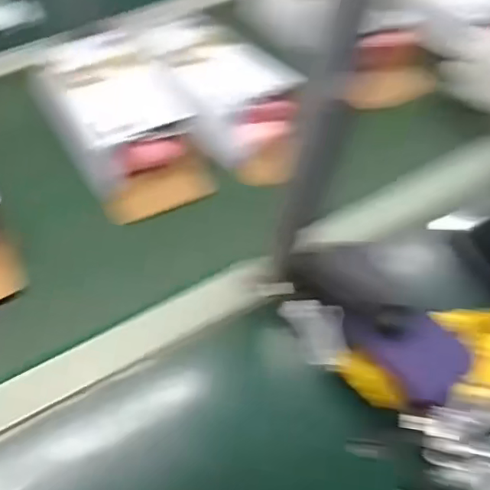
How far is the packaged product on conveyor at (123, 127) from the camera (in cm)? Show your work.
Edges: (71, 40), (175, 209)
Actual size ≈ 22.2 cm
Size in pixels = √((175 - 71)² + (209 - 40)²) = 198 px
Focal length ≈ 550 px
Distance = focal length · actual size / size in pixels = 550 · 22.2 / 198 = 61.7 cm
